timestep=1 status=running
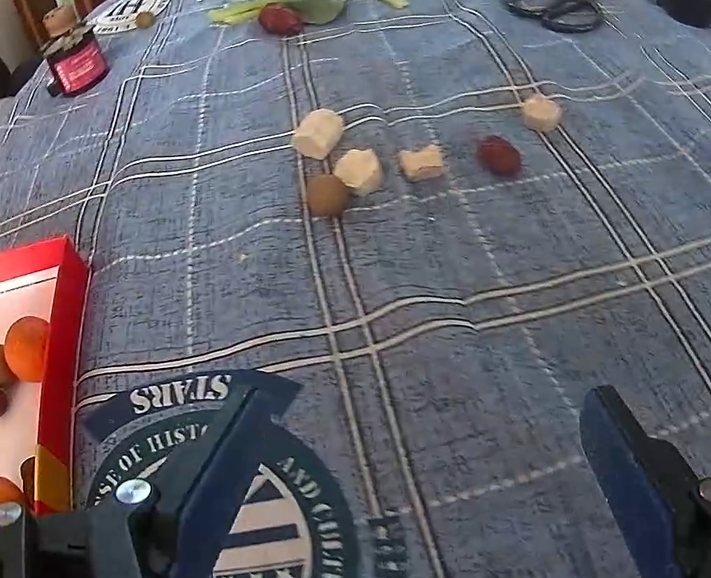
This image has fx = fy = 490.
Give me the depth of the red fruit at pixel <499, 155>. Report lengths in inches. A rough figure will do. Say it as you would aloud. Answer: Ten inches.
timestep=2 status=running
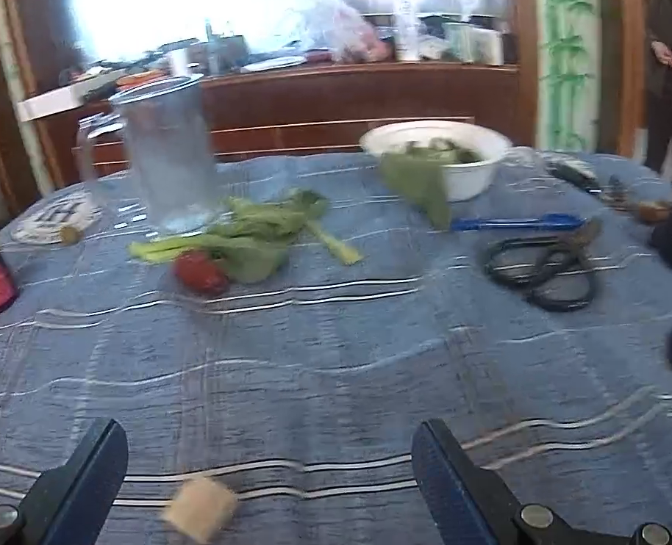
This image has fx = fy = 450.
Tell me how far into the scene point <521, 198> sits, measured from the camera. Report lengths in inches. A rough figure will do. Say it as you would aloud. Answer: Seventeen inches.
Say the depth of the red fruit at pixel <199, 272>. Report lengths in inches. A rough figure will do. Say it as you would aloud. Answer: Thirteen inches.
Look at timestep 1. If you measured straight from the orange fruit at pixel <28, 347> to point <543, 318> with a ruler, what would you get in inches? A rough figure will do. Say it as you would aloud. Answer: Ten inches.
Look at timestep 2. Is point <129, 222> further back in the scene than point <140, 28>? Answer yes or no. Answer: No.
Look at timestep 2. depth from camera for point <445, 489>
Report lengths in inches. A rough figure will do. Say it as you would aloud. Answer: Three inches.
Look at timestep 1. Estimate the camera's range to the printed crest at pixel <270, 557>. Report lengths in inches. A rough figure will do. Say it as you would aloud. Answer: Six inches.
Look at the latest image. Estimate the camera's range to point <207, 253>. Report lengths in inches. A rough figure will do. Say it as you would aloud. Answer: Fourteen inches.
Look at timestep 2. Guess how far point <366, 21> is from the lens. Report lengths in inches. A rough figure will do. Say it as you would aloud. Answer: Thirty-three inches.
